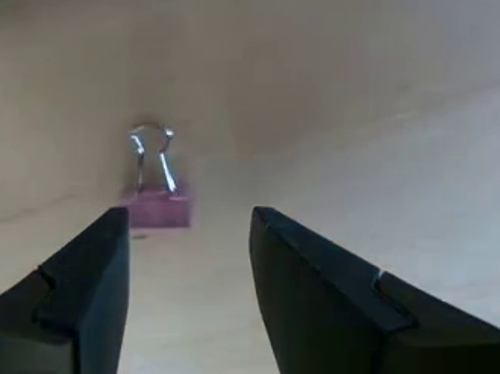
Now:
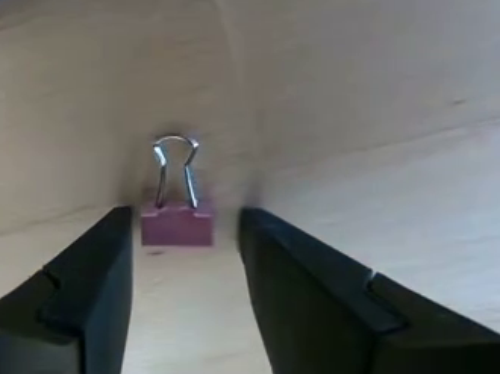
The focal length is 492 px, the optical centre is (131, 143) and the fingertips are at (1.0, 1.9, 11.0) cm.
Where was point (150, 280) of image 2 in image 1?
[137, 264]
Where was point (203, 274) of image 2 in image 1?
[185, 254]
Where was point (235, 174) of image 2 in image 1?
[206, 160]
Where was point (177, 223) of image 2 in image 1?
[157, 207]
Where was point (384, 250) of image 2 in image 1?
[353, 228]
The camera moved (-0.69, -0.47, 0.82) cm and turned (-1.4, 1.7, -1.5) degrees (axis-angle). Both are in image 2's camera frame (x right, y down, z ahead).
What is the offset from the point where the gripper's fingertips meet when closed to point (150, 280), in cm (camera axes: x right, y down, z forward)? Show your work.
Same point in image 1: (137, 264)
Lens distortion: small
With the camera's turn undone = (137, 264) rotated by (1.4, -1.7, 1.5) degrees = (119, 251)
Parallax in x = 119 - 150 = -31 px
Pixels from centre = 119 - 131 = -12 px
Depth = (focal length × move right - pixels from centre × move ahead) / parallax = (492 × (-0.69) - (-12) × 0.82) / (-31) = (-339.48 - (-9.84)) / (-31) = -329.64 / (-31) = 10.6 cm
Right of the camera = (x - centre x) × depth / focal length = (150 - 131) × 10.6 / 492 = 0.4 cm
Down from the camera = (y - centre y) × depth / focal length = (280 - 143) × 10.6 / 492 = 3.0 cm
From the fingertips = (right, down, depth) - fingertips = (0.4, 3.0, 10.6) - (1.0, 1.9, 11.0) = (-0.6, 1.1, -0.4) cm
Is that point where the fingertips would close? yes
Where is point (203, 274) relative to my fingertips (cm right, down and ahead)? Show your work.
Same point in image 1: (185, 254)
Lens distortion: small
With the camera's turn undone = (185, 254) rotated by (1.4, -1.7, 1.5) degrees = (167, 242)
Parallax in x = 167 - 203 = -36 px
Pixels from centre = 167 - 131 = 36 px
Depth = (focal length × move right - pixels from centre × move ahead) / parallax = (492 × (-0.69) - 36 × 0.82) / (-36) = (-339.48 - 29.52) / (-36) = -369 / (-36) = 10.2 cm
Right of the camera = (x - centre x) × depth / focal length = (203 - 131) × 10.2 / 492 = 1.5 cm
Down from the camera = (y - centre y) × depth / focal length = (274 - 143) × 10.2 / 492 = 2.7 cm
From the fingertips = (right, down, depth) - fingertips = (1.5, 2.7, 10.2) - (1.0, 1.9, 11.0) = (0.5, 0.8, -0.8) cm
Is that point where the fingertips would close? yes
